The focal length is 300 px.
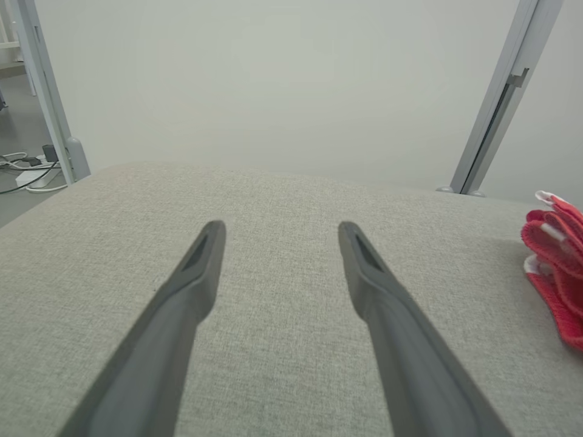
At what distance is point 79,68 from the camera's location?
26.71 inches

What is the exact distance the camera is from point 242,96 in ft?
2.137

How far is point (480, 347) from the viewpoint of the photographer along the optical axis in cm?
19.5

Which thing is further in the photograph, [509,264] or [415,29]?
[415,29]

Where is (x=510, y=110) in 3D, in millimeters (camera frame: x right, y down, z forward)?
(435, -215, 574)

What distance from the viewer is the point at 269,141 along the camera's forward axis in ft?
2.293

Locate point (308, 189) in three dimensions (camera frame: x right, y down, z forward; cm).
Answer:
(2.2, -3.6, 37.8)

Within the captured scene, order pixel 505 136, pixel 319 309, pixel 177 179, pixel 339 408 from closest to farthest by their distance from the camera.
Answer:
1. pixel 339 408
2. pixel 319 309
3. pixel 177 179
4. pixel 505 136

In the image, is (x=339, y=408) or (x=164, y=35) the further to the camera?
(x=164, y=35)

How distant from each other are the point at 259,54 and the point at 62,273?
1.767 feet

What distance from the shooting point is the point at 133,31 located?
612 millimetres

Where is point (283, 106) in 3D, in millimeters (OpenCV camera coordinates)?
(-18, -246, 647)

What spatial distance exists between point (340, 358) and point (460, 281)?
127 millimetres

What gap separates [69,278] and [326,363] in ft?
0.675

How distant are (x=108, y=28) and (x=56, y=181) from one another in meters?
0.769

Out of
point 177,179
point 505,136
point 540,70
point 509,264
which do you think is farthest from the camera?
point 505,136

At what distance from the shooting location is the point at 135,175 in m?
0.402

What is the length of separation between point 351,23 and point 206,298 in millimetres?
614

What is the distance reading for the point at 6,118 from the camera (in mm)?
1660

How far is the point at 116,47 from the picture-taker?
2.091 feet

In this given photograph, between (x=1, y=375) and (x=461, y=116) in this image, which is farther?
(x=461, y=116)

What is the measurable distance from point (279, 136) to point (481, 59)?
426mm

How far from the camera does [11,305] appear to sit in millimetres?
208
